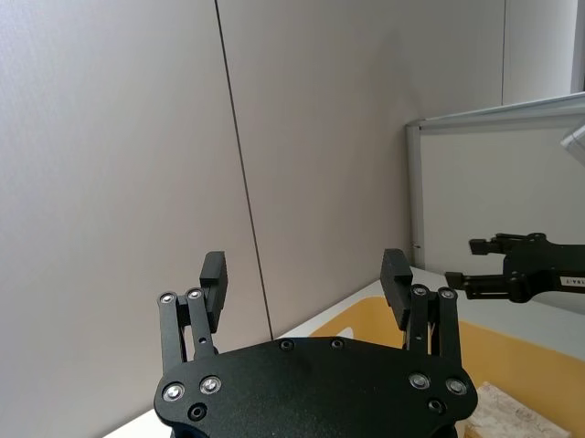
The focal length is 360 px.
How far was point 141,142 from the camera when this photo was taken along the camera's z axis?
1.542 ft

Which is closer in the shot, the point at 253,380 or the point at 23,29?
the point at 253,380

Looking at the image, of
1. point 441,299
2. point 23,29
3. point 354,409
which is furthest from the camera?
point 23,29

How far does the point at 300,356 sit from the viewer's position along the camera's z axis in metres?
0.126

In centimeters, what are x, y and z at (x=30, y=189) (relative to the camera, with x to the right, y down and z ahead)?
(-29.1, -3.4, 39.7)

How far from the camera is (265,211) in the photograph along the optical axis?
643 mm

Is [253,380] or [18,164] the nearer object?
[253,380]

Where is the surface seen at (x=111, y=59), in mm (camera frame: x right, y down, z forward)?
(-218, -194, 429)

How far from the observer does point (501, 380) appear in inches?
16.98

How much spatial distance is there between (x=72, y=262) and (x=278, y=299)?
0.383 metres

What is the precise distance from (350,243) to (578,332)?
456 millimetres

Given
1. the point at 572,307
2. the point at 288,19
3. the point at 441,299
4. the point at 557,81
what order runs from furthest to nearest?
the point at 557,81 → the point at 572,307 → the point at 288,19 → the point at 441,299

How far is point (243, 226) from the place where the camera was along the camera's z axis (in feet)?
2.018

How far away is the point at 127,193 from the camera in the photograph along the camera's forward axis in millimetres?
470

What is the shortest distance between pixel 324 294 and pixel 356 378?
0.703m

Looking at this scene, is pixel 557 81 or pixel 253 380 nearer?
pixel 253 380

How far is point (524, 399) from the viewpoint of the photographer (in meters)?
0.416

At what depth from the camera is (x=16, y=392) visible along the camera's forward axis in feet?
1.381

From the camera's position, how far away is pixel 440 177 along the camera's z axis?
0.799 meters

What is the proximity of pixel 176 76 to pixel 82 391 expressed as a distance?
1.452ft

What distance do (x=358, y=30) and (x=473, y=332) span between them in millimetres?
576

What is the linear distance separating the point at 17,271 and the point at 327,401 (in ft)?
1.410

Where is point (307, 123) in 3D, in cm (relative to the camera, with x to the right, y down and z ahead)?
(3.0, -17.8, 66.3)
